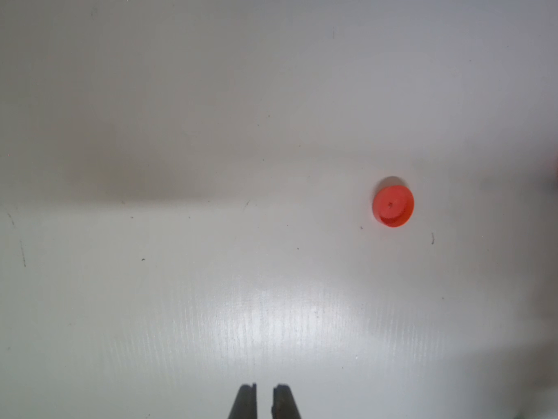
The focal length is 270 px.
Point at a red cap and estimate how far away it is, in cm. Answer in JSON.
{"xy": [394, 205], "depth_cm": 18.7}
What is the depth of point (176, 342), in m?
0.191
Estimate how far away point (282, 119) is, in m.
0.168
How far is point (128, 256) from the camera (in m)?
0.174
